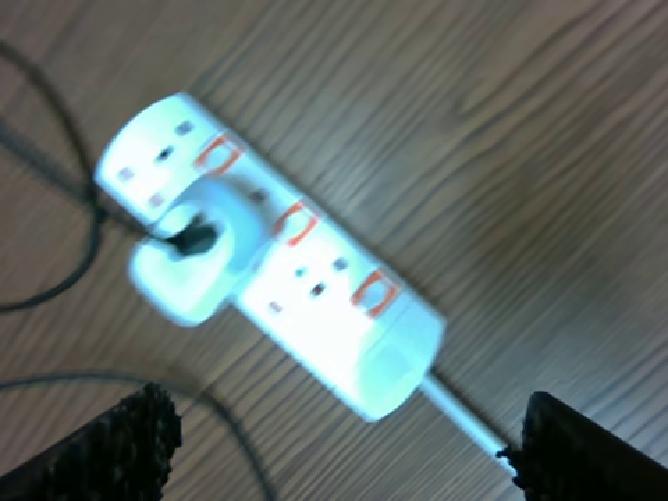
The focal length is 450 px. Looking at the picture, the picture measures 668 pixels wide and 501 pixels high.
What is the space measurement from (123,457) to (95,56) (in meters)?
0.27

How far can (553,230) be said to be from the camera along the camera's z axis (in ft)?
0.76

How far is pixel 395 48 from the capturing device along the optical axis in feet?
0.78

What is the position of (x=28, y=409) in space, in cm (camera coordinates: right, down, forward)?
(-20.2, 10.6, 30.6)

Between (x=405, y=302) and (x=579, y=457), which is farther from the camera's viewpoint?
(x=405, y=302)

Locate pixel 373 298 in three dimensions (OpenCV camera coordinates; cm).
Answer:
(2.0, 2.4, 22.8)

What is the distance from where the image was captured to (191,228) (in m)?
0.20

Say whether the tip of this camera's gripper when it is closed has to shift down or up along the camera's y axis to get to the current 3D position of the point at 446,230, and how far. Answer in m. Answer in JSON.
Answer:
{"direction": "up", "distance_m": 0.045}

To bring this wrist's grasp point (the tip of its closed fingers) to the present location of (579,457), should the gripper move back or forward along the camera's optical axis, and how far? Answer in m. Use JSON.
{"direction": "back", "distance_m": 0.023}

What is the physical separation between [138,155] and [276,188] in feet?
0.25

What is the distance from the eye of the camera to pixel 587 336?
0.23 m

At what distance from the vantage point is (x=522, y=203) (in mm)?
232

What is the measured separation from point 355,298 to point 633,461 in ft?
0.55

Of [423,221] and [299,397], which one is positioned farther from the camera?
[299,397]

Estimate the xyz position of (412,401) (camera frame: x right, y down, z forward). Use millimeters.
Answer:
(45, 86, 255)

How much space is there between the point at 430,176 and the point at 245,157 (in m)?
0.10

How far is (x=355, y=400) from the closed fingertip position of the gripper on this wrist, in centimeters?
14.6

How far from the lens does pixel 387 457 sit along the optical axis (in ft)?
0.86

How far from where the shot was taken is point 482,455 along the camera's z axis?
0.25 m

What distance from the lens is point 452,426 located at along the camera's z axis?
252mm

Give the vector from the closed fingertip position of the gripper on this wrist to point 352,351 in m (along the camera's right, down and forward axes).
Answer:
(0.006, 0.018, 0.139)

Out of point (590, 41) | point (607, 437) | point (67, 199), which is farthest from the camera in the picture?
point (67, 199)

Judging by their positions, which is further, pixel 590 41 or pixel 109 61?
pixel 109 61

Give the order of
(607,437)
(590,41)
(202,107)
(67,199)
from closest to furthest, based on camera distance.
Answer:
(607,437) < (590,41) < (202,107) < (67,199)

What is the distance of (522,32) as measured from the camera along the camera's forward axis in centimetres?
22.3

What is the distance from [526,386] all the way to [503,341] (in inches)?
1.10

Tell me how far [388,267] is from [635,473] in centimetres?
19.0
